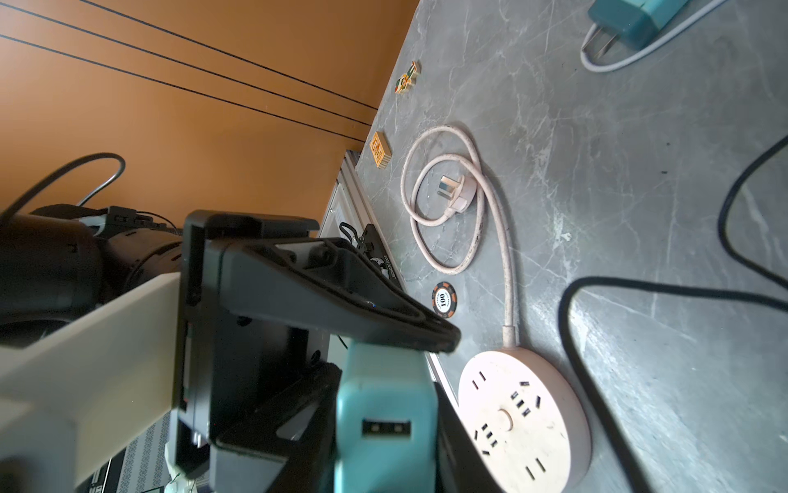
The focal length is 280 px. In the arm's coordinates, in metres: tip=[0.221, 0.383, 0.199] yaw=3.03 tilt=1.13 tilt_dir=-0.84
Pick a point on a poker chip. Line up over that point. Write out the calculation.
Poker chip: at (444, 295)
Where the gripper would land: (613, 348)
Offset right in the picture: about -0.162 m
Offset up in the picture: about 0.034 m
Picture right, in the arm's axes = (cos(yaw), sin(yaw)) = (cos(3.03), sin(3.03)) = (-0.994, 0.111)
Picture up, in the arm's axes = (-sin(yaw), cos(yaw)) = (-0.111, -0.994)
Move = offset right * picture right + offset up * picture up = -0.162 * (-0.994, 0.111) + 0.034 * (-0.111, -0.994) = (0.157, -0.052) m
New position = tip + move = (0.221, 0.383) + (0.157, -0.052) = (0.378, 0.331) m
Distance to move = sqrt(0.157^2 + (-0.052)^2) = 0.165 m
Lined up before moving (within 0.02 m)? 0.165 >= 0.02, so no
